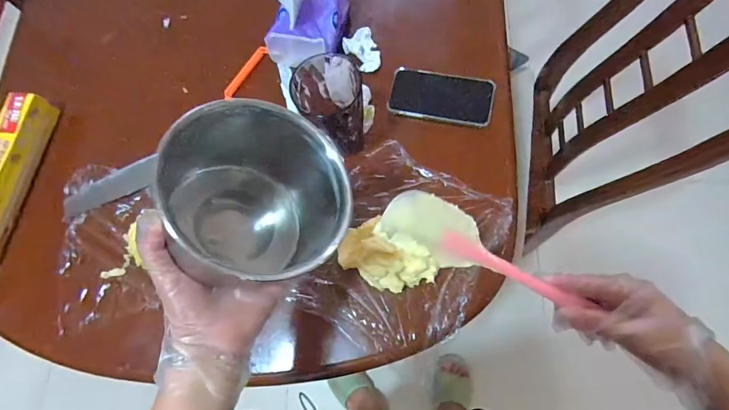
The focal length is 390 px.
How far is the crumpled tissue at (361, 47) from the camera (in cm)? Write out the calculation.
Opposite edges: (356, 30), (374, 71)
Actual size across the view ≈ 7.1 cm
Size in the image = √((374 − 356)² + (71 − 30)²) = 45 px
Depth = focal length × actual size ÷ size in the image = 390 × 7.1 ÷ 45 = 61.5 cm
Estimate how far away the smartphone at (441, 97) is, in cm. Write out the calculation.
Opposite edges: (391, 90), (492, 105)
Actual size across the view ≈ 15.4 cm
Size in the image = √((492 − 391)² + (105 − 90)²) = 102 px
Depth = focal length × actual size ÷ size in the image = 390 × 15.4 ÷ 102 = 58.9 cm
